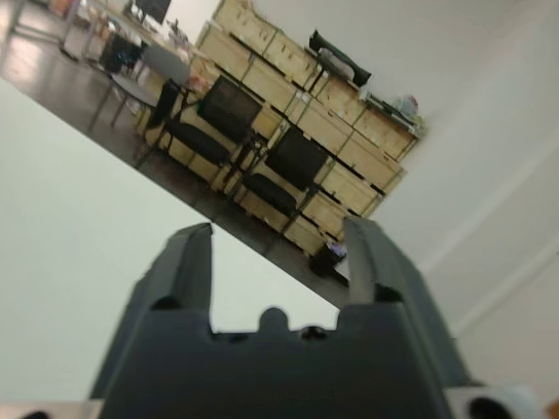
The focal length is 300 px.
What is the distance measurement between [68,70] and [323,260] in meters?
2.942

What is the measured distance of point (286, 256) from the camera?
100.67 inches

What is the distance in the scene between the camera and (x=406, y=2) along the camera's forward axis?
2.638 metres

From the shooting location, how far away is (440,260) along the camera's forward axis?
2.429 m

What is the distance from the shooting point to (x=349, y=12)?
2.682 meters

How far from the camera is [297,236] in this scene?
106.19 inches

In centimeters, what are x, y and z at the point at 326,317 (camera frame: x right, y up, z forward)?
(8.0, -18.4, 50.3)

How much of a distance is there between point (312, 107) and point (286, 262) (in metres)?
1.257

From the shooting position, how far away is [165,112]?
2.155 m

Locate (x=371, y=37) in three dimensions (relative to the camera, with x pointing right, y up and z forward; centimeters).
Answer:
(76.9, 143.0, 269.4)

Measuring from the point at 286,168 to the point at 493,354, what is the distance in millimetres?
2087

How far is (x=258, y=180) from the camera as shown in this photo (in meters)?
2.356

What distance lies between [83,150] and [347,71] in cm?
248.7

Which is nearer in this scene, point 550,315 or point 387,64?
point 550,315

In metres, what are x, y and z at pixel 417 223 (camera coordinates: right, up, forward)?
(1.122, -0.114, 2.470)

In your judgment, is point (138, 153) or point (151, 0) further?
point (151, 0)

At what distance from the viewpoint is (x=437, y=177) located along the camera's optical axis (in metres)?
2.400

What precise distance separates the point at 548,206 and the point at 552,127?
0.570 m

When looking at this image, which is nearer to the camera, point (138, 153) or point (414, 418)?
point (414, 418)

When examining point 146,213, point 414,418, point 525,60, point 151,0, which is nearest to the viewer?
point 414,418

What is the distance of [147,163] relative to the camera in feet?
7.871

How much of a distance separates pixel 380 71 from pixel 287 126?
37.14 inches

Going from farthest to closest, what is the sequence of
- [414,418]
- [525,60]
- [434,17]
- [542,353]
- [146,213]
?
[434,17] > [525,60] > [542,353] > [146,213] > [414,418]
